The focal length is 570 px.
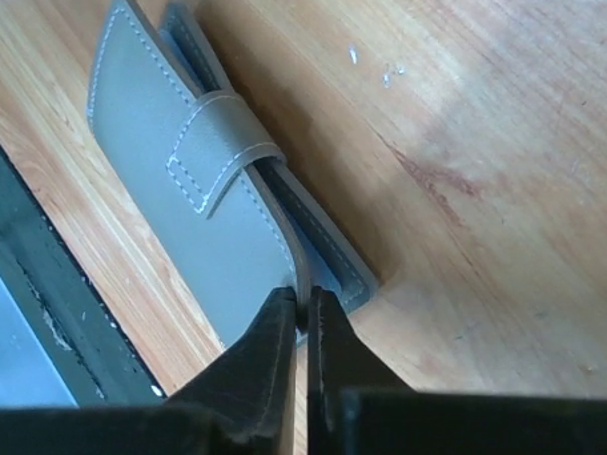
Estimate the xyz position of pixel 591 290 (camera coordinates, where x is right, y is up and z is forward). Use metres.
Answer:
(0.058, -0.013, 0.115)

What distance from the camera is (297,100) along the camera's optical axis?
0.15m

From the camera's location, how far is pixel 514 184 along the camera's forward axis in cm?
11.9

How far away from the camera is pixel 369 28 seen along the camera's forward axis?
13.2 centimetres

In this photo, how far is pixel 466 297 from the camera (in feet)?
0.45

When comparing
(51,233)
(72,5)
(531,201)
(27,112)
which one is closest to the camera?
(531,201)

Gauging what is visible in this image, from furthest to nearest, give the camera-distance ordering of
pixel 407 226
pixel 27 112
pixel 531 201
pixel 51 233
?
1. pixel 51 233
2. pixel 27 112
3. pixel 407 226
4. pixel 531 201

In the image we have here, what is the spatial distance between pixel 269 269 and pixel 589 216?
0.248ft

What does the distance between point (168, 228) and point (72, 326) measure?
0.20 meters

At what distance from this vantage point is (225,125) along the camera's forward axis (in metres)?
0.15

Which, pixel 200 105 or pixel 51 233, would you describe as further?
pixel 51 233

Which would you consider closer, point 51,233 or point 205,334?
point 205,334

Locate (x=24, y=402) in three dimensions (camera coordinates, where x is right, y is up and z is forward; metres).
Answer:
(-0.248, -0.156, 0.503)

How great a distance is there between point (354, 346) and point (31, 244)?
305 mm

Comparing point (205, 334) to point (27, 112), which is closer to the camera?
point (205, 334)

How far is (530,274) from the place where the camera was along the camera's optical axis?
0.12m

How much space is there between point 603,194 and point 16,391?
538 millimetres

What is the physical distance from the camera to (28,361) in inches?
17.42

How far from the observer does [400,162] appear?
0.454 feet

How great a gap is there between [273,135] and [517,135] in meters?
0.07

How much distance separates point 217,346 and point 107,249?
0.282 ft

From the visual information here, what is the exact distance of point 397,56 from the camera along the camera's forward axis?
0.13m

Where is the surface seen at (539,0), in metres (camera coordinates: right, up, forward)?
(0.043, 0.041, 0.104)
